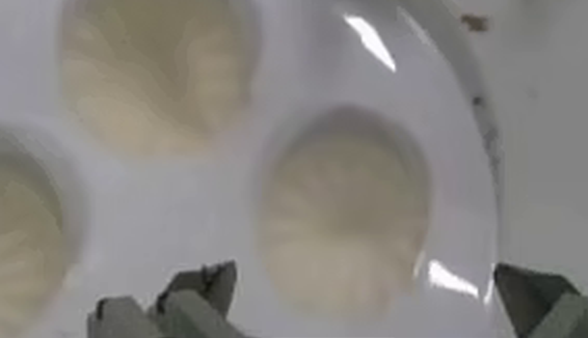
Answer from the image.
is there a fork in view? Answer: no
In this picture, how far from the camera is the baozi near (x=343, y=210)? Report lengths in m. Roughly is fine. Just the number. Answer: 0.33
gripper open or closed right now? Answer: open
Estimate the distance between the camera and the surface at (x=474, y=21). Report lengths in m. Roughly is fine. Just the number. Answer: 0.33
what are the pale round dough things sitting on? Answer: a shiny white plate
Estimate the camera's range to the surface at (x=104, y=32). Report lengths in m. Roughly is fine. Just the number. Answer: 0.27
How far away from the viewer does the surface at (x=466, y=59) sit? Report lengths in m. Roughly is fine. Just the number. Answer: 0.33
